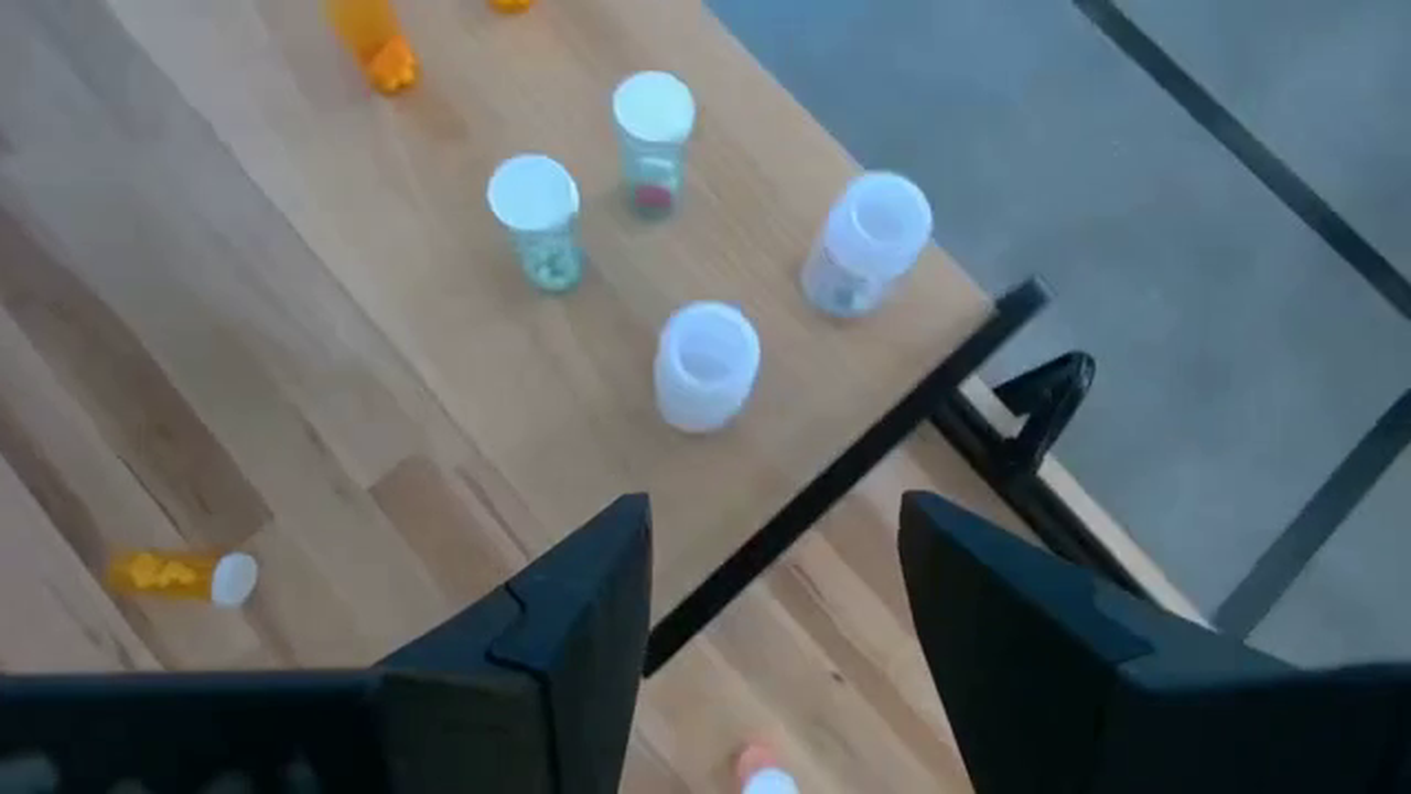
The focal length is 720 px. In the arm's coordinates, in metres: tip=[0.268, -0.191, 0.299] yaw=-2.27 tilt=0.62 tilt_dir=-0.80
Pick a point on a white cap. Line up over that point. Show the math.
White cap: at (653, 106)
Where the gripper would land: (717, 555)
Offset right in the image: about -0.026 m
Offset up in the image: about 0.141 m
Image right, in the arm's axes = (cos(yaw), sin(yaw)) = (cos(-2.27), sin(-2.27)) = (-0.644, -0.765)
Image up, in the arm's axes = (-sin(yaw), cos(yaw)) = (0.765, -0.644)
Move = offset right * image right + offset up * image up = -0.026 * (-0.644, -0.765) + 0.141 * (0.765, -0.644) = (0.125, -0.071) m
Target = tip + move = (0.268, -0.191) + (0.125, -0.071) = (0.393, -0.262) m
Length of the move = sqrt(0.125^2 + (-0.071)^2) = 0.144 m
Lined up already (within 0.02 m)? 0.144 >= 0.02, so no
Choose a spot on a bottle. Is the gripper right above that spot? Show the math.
Bottle: at (375, 54)
Where the gripper would land: (717, 555)
Offset right in the image: about -0.135 m
Offset up in the image: about 0.188 m
Image right, in the arm's axes = (cos(yaw), sin(yaw)) = (cos(-2.27), sin(-2.27)) = (-0.644, -0.765)
Image up, in the arm's axes = (-sin(yaw), cos(yaw)) = (0.765, -0.644)
Move = offset right * image right + offset up * image up = -0.135 * (-0.644, -0.765) + 0.188 * (0.765, -0.644) = (0.231, -0.018) m
Target = tip + move = (0.268, -0.191) + (0.231, -0.018) = (0.499, -0.209) m
Length of the move = sqrt(0.231^2 + (-0.018)^2) = 0.232 m
Lined up (within 0.02 m)? 0.232 >= 0.02, so no
